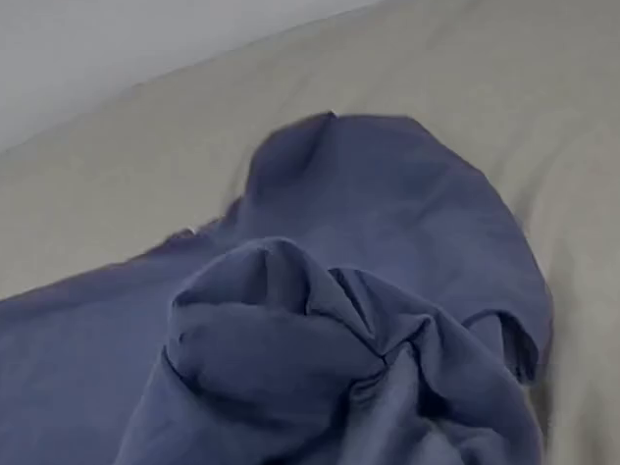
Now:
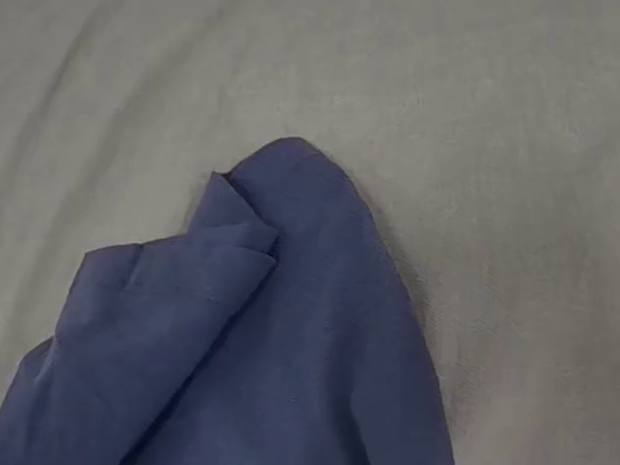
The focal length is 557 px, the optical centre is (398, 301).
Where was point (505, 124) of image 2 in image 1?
[515, 144]
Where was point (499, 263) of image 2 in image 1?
[517, 199]
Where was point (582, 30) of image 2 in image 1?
[558, 92]
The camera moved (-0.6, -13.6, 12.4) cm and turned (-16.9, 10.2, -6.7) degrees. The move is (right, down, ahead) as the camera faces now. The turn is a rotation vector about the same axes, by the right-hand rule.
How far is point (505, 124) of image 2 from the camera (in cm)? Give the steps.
In image 1: (515, 144)
Lens distortion: too large to triangulate
Depth ≈ 20.9 cm
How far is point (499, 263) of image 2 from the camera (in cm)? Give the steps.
In image 1: (517, 199)
Lens distortion: small
Without the rotation = (517, 199) rotated by (16.9, -10.2, 6.7) degrees = (444, 29)
Parallax in y = 29 - 263 = -234 px
Pixels from centre = 29 - 301 = -272 px
Depth = (focal length · move down - pixels from centre · move ahead) / parallax = (557 · (-13.6) - (-272) · 12.4) / (-234) = (-7575.2 - (-3372.8)) / (-234) = -4202.4 / (-234) = 18.0 cm
